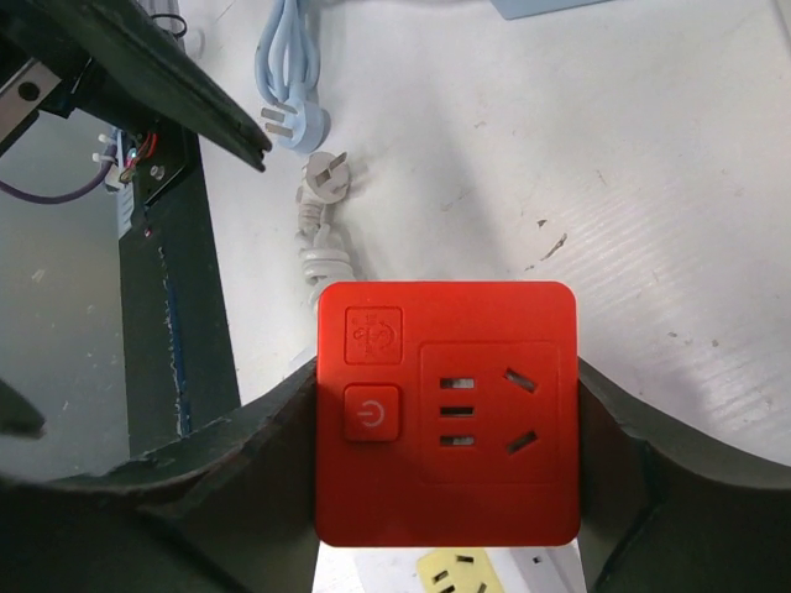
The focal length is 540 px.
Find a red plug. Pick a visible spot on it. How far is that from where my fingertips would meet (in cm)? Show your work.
Where the fingertips would meet: pixel (451, 365), depth ≈ 14.9 cm
Red plug: pixel (449, 358), depth ≈ 11.6 cm
Ahead = object depth − fingertip depth = 11.6 − 14.9 = -3.3 cm
Right of the fingertips ≈ 0.0 cm
Down from the fingertips ≈ -0.5 cm
Straight-line distance = √(ahead² + right² + down²) = √((-3.3)² + 0.0² + (-0.5)²) = 3.3 cm
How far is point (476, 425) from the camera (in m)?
0.115
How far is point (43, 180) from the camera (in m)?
0.623
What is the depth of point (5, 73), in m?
0.168
